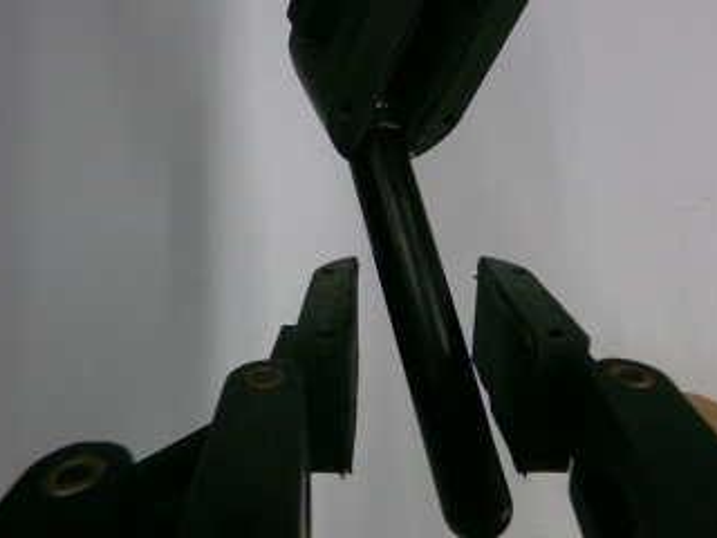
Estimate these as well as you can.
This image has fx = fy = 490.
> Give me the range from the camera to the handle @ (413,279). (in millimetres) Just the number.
87
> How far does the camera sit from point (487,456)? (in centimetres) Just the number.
8.2
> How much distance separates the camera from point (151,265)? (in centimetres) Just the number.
16.7
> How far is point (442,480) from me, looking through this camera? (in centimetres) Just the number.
8.2
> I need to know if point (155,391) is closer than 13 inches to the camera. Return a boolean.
True
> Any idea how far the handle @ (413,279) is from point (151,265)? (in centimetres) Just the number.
11.3
